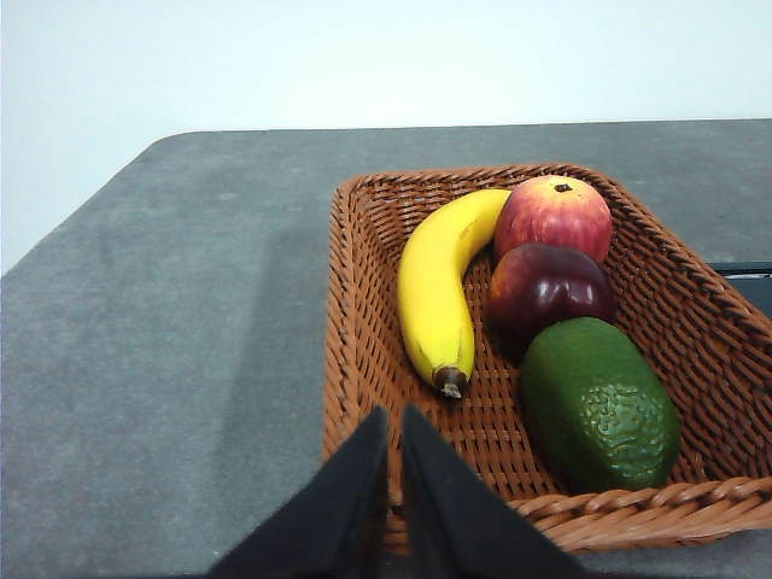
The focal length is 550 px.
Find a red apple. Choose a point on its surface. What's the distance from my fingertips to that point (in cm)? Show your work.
Where the fingertips would meet: pixel (399, 421), depth ≈ 12.3 cm
Red apple: pixel (556, 210), depth ≈ 31.5 cm
Ahead = object depth − fingertip depth = 31.5 − 12.3 = 19.2 cm
Right of the fingertips ≈ 9.2 cm
Down from the fingertips ≈ -7.5 cm
Distance = √(ahead² + right² + down²) = √(19.2² + 9.2² + (-7.5)²) = 22.6 cm
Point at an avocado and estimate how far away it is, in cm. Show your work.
Position in the image: (601, 416)
Opposite edges: (537, 447), (654, 375)
Size in the image = √((654 − 537)² + (447 − 375)²) = 137 px
True size ≈ 5.8 cm
Distance from the camera = focal length × true size ÷ size in the image = 550 × 5.8 ÷ 137 = 23.3 cm
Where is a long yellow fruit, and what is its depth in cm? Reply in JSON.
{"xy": [436, 320], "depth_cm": 27.3}
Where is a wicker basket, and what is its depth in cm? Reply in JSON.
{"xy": [703, 338], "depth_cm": 26.9}
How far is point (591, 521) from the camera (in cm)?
16.3
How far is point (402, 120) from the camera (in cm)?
68.1
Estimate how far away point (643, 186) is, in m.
0.52
